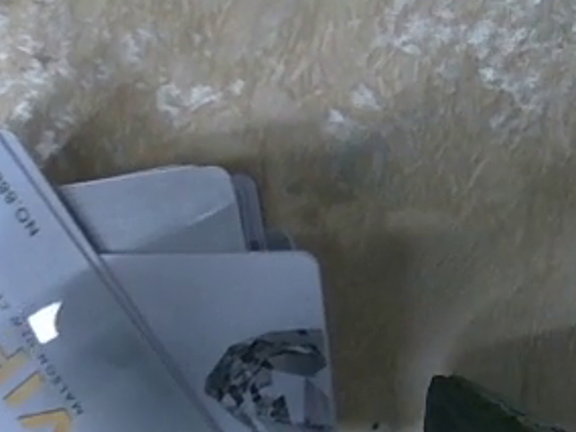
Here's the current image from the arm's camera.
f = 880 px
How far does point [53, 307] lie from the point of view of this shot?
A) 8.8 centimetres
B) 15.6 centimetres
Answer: B
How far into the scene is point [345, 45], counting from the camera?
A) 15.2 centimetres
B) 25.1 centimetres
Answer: A
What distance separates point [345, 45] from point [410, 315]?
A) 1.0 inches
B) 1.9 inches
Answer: B
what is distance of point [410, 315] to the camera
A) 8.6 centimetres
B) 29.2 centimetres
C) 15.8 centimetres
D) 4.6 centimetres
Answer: C
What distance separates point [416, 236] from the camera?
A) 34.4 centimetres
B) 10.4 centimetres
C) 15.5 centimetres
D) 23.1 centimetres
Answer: C
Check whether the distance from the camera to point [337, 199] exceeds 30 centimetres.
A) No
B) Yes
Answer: A
